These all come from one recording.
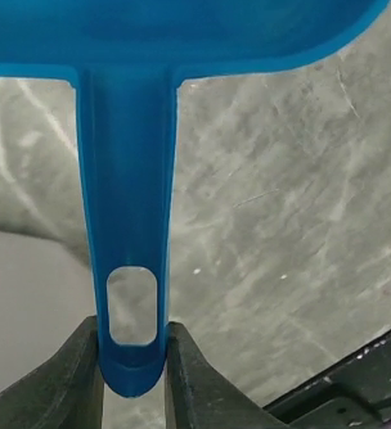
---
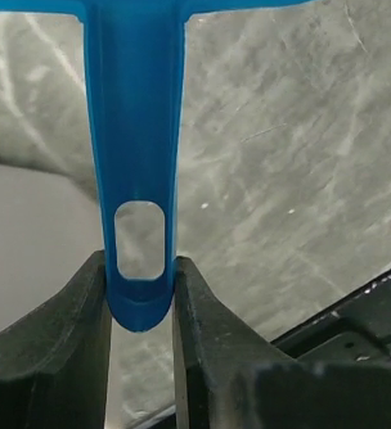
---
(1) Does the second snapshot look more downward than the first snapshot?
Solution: yes
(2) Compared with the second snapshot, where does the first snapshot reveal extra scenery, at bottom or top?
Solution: top
